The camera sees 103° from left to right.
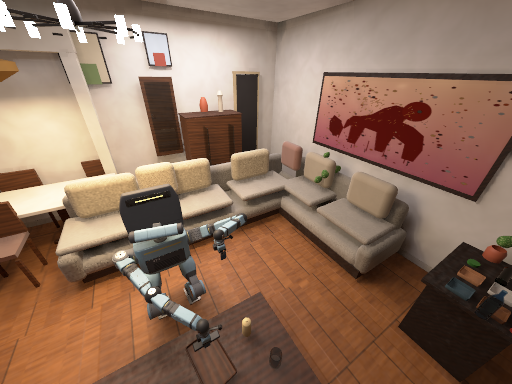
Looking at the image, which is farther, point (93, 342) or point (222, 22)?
point (222, 22)

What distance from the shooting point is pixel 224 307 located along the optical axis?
219.0 centimetres

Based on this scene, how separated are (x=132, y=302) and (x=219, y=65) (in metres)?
3.78

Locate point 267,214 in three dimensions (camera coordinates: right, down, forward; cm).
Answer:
(19.3, 37.7, 342.9)

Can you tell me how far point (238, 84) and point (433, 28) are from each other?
2.81 metres

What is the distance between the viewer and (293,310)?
2.18 meters

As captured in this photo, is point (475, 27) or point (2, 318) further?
point (2, 318)

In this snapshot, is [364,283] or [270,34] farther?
[270,34]

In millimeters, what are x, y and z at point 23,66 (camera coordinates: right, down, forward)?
(-2849, -1538, 2505)

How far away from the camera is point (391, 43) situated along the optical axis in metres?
2.37

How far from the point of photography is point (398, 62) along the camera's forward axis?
2.36m

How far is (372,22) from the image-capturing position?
248.6cm

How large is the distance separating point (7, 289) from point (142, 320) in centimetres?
170.9

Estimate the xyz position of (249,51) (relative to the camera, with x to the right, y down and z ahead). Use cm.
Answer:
(-12.0, -259.6, 377.6)

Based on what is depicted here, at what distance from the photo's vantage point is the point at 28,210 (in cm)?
237.2

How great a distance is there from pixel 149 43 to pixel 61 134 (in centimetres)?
183.2

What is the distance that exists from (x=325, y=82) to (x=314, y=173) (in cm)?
142.9

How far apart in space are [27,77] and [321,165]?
403.8 cm

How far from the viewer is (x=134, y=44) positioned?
2931mm

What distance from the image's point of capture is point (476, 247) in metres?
2.17

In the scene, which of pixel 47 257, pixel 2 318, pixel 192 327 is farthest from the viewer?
pixel 47 257

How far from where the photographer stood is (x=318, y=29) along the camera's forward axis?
312.8 cm

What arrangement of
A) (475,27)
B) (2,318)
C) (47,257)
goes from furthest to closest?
(47,257), (2,318), (475,27)
